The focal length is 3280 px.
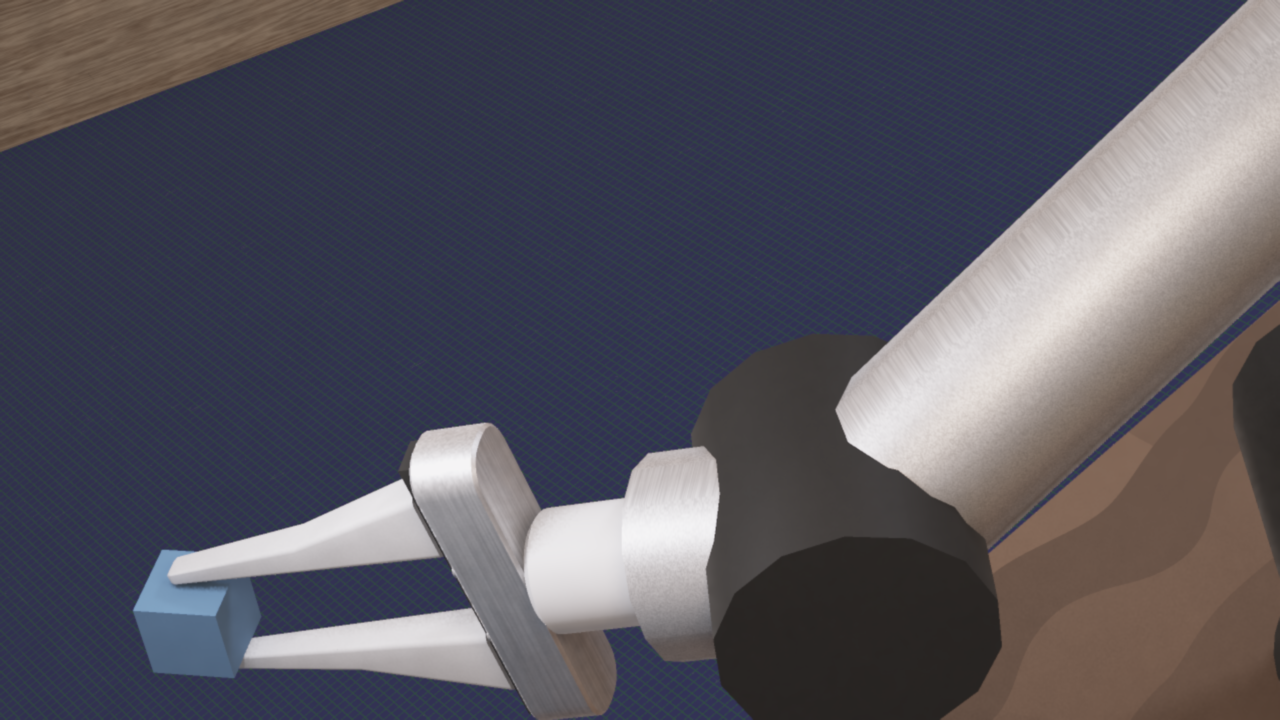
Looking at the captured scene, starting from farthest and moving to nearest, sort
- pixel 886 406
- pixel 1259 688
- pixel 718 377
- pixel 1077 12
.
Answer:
pixel 1077 12, pixel 718 377, pixel 1259 688, pixel 886 406

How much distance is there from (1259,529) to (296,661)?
0.45 metres

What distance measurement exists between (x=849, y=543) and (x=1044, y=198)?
0.15 metres

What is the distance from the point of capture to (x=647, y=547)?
46.42 inches

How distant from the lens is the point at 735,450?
1179 millimetres

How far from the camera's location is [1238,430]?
1.33 m

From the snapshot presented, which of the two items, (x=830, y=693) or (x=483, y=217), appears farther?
(x=483, y=217)

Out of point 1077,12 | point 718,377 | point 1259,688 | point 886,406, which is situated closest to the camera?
point 886,406

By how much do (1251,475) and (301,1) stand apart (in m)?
2.26

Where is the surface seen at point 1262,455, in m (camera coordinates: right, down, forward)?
(0.244, 0.037, 1.286)

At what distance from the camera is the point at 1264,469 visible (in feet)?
4.21

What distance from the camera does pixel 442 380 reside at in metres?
2.95

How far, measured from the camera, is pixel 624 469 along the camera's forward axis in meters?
2.77

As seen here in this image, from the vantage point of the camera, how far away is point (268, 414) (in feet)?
9.88

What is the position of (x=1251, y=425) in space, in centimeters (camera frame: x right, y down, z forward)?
(24.3, 2.6, 130.2)

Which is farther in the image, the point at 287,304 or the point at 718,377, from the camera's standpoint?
the point at 287,304

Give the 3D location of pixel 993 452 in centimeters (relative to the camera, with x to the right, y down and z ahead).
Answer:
(12.3, 3.2, 114.1)

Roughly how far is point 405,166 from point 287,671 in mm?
668

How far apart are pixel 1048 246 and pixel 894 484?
0.322 ft

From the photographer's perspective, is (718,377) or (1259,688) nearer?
(1259,688)

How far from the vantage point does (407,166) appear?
322.6 centimetres

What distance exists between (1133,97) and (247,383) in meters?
0.86

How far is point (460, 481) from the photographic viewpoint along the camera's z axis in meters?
1.20
